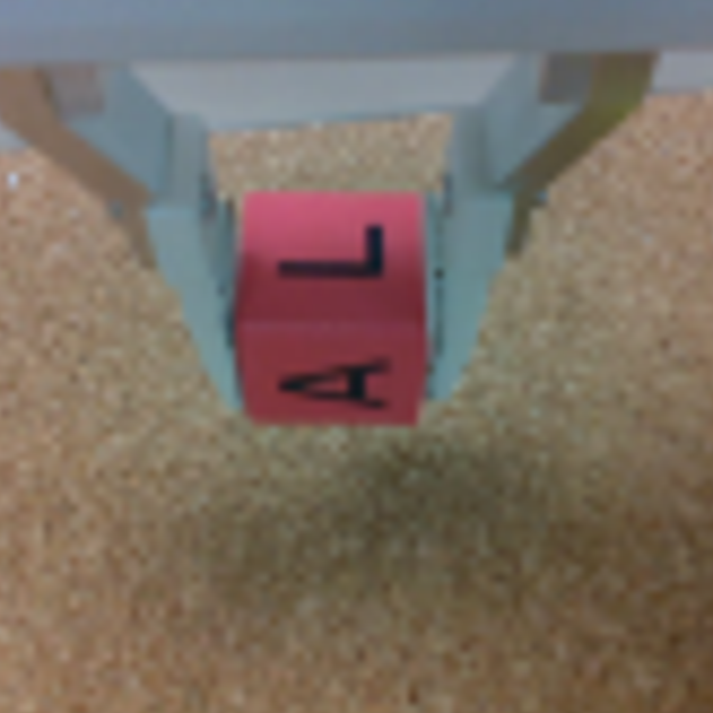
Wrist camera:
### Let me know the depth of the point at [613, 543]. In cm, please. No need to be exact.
23 centimeters

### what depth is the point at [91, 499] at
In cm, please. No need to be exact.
24 centimeters

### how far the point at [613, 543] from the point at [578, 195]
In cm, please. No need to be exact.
14 centimeters

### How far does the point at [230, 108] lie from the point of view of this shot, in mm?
369 millimeters

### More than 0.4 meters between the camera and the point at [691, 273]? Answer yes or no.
no

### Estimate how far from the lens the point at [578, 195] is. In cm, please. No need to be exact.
32 centimeters

